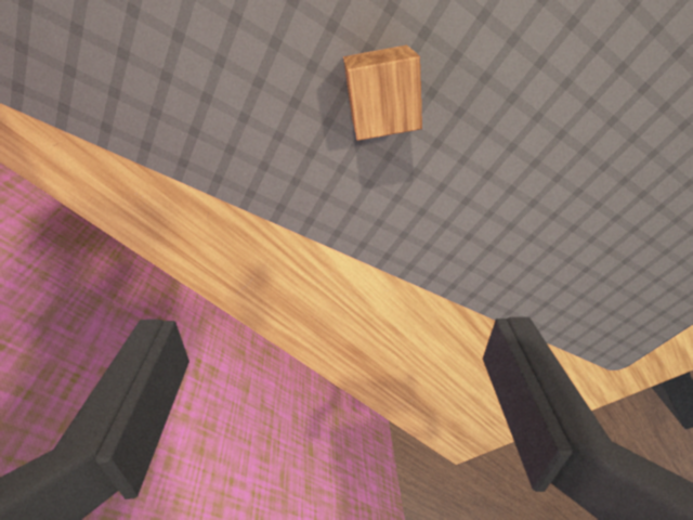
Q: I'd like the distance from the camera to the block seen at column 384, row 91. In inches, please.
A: 7.3
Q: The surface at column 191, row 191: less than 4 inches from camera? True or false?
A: False
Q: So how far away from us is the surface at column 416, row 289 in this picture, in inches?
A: 12.3
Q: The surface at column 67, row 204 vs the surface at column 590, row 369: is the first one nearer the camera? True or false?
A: True
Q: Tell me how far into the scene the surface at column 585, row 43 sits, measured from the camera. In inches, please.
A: 8.2
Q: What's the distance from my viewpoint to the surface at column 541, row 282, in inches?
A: 12.4
